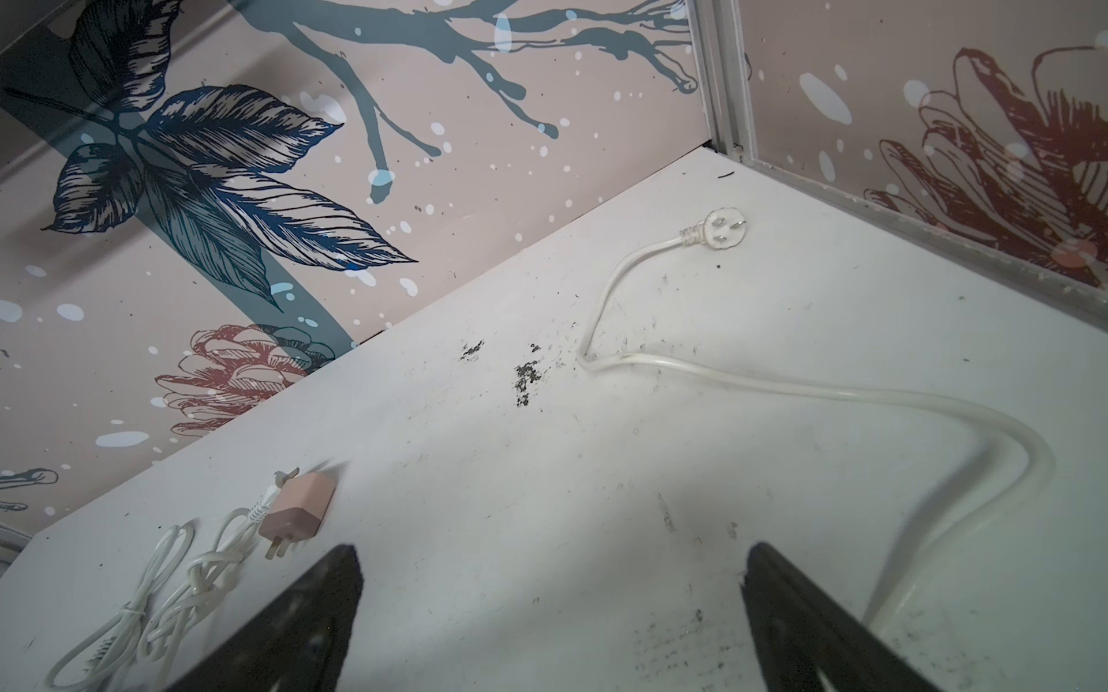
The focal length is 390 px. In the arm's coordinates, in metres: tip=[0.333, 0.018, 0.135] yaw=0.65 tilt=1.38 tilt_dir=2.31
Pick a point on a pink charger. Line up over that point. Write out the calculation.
Pink charger: pixel (296, 506)
Going straight down, the gripper lands at: (675, 683)
Gap right in the image ≈ -0.269 m
Gap up in the image ≈ 0.125 m
Image right, in the arm's axes = (cos(yaw), sin(yaw)) = (cos(0.65), sin(0.65)) = (0.796, 0.605)
Image up, in the arm's axes = (-sin(yaw), cos(yaw)) = (-0.605, 0.796)
Move = gap right × image right + gap up × image up = -0.269 × (0.796, 0.605) + 0.125 × (-0.605, 0.796) = (-0.290, -0.063) m
Goal = tip + move = (0.333, 0.018) + (-0.290, -0.063) = (0.043, -0.045) m
Distance to move = √((-0.290)² + (-0.063)²) = 0.297 m
Already lined up (within 0.02 m)? 0.297 ≥ 0.02, so no
